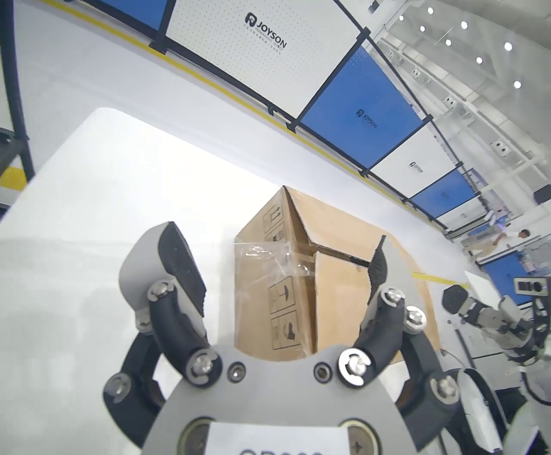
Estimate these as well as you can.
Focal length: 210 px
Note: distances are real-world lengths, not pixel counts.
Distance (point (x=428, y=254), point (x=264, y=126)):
313 cm
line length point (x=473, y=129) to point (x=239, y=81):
553 cm
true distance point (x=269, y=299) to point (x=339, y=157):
297 cm
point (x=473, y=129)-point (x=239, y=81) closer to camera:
point (x=239, y=81)
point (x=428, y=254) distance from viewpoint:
322 cm
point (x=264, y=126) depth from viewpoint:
208 cm
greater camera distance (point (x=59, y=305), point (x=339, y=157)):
point (x=339, y=157)
